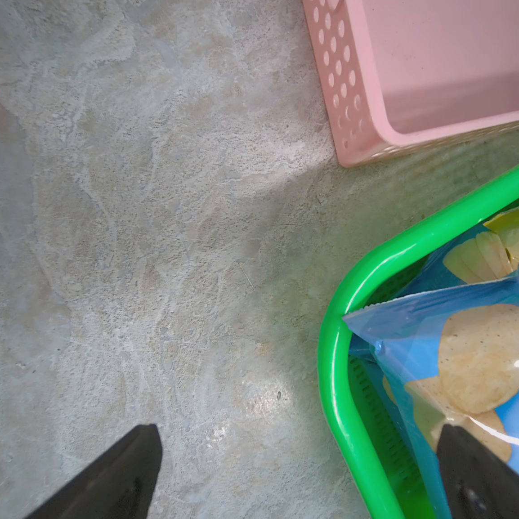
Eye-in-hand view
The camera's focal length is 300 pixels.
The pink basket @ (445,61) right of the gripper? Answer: yes
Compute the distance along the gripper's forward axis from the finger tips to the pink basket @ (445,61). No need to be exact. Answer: about 0.26 m
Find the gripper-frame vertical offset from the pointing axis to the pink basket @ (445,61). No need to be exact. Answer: up by 0.12 m
